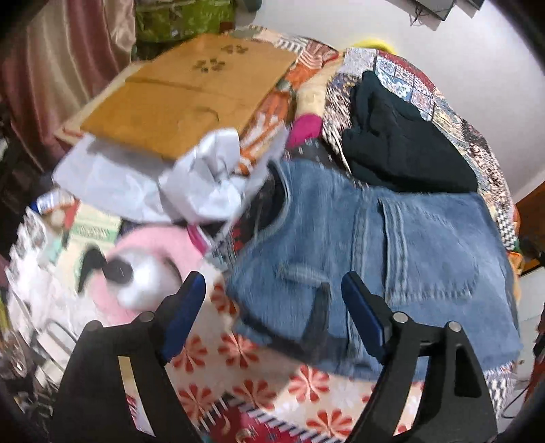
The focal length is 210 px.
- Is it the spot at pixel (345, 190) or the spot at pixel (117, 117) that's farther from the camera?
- the spot at pixel (117, 117)
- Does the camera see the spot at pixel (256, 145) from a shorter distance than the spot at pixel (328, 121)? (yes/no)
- no
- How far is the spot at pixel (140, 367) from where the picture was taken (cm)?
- 4.3 cm
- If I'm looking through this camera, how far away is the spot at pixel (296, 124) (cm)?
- 29.6 cm
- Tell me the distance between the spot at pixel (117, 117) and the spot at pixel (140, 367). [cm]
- 40.8 cm
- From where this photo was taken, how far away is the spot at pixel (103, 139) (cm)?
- 26.6 cm
